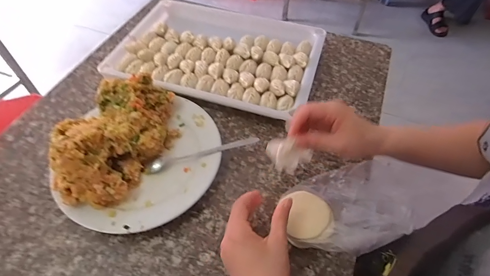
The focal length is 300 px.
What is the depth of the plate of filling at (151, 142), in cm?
44.6
